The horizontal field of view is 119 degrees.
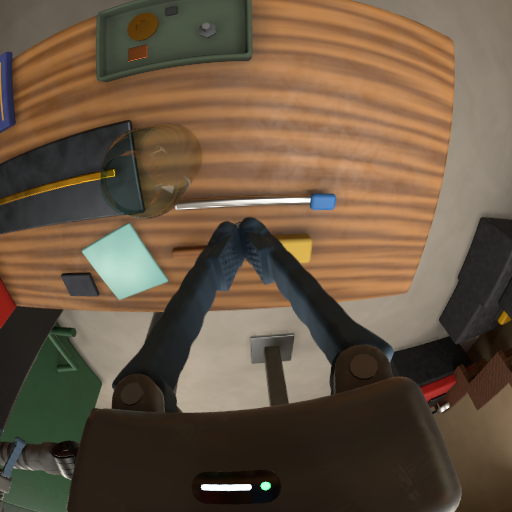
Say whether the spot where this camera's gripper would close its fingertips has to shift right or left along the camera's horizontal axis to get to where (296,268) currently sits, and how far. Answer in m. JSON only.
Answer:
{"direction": "right", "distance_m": 0.030}

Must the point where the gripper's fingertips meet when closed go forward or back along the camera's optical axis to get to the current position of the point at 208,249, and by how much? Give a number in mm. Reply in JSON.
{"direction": "back", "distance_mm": 28}

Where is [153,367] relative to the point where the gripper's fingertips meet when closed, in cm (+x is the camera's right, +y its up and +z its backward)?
(-2.9, -5.5, 9.4)

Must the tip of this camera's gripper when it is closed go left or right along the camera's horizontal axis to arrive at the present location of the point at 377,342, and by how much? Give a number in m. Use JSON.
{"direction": "right", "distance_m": 0.052}

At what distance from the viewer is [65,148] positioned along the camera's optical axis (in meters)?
0.343

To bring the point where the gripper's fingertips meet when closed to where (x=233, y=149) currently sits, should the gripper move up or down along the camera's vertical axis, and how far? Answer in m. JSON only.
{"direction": "up", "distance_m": 0.171}

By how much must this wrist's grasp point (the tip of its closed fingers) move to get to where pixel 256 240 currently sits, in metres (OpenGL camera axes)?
(0.011, -0.003, 0.032)

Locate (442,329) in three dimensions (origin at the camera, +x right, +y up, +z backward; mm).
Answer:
(2171, -855, -2221)

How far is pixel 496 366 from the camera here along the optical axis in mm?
1312

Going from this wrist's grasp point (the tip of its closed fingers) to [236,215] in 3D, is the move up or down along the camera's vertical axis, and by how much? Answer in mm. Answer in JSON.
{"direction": "up", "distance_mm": 64}

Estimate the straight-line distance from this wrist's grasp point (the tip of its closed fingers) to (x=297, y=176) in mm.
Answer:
300

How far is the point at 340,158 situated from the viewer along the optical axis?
1.362ft

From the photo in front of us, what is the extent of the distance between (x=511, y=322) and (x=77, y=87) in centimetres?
428.2

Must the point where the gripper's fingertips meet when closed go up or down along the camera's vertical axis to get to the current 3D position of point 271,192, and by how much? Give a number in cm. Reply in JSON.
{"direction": "up", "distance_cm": 10.4}

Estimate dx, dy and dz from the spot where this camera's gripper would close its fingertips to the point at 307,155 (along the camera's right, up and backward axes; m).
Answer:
(0.102, 0.167, -0.234)

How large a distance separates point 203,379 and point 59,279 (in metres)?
2.100

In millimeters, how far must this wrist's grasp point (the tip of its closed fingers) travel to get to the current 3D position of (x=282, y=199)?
280

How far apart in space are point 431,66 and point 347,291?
566mm

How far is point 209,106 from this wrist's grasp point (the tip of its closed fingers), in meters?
0.302

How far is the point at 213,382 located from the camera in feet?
7.502
